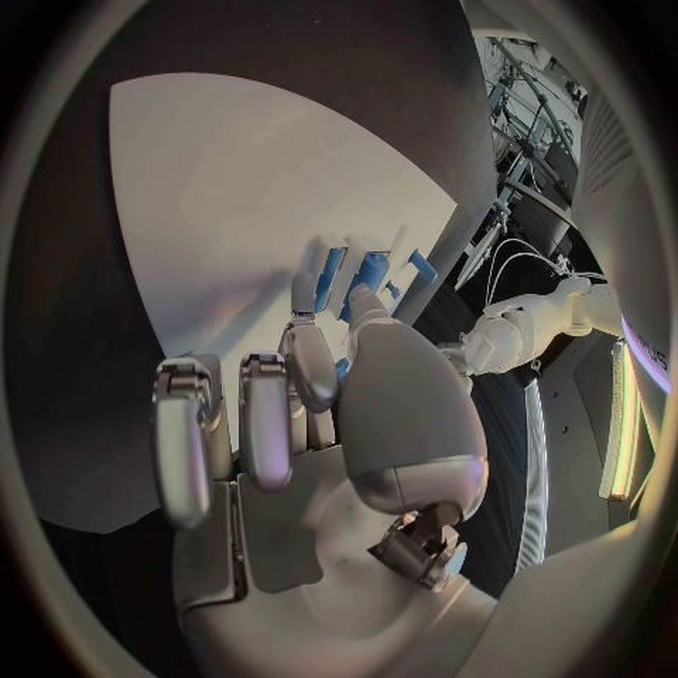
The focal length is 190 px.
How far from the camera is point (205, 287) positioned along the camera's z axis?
9.1cm

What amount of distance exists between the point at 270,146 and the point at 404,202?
141 millimetres

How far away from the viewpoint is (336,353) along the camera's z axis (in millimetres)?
319

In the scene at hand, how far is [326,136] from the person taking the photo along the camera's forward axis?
8.0 centimetres

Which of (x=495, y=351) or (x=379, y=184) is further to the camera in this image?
(x=495, y=351)

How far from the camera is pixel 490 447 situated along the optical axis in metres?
1.127

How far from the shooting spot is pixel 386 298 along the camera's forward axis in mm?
285

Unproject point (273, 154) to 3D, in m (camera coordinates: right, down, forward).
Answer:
(-0.028, -0.070, 0.071)

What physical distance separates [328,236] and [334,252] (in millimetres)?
11

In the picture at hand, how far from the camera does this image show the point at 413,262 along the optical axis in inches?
9.52

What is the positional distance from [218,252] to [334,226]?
80mm

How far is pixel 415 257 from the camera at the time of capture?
237 mm

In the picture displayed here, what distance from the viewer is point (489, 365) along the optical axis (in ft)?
1.008

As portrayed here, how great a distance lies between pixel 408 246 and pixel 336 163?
0.168 meters

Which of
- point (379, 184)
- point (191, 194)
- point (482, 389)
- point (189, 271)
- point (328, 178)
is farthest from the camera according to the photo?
point (482, 389)

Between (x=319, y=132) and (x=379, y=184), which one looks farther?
(x=379, y=184)

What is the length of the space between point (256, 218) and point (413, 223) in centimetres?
18.5

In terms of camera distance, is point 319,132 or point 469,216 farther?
point 469,216

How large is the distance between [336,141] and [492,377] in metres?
2.241

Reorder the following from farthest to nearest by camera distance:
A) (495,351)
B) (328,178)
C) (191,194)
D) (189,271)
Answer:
(495,351) → (328,178) → (189,271) → (191,194)

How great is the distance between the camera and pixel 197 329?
103mm

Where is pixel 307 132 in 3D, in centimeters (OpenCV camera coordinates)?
(-1.3, -8.2, 7.3)

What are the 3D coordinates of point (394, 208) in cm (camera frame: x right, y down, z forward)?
(5.8, -9.8, 15.8)
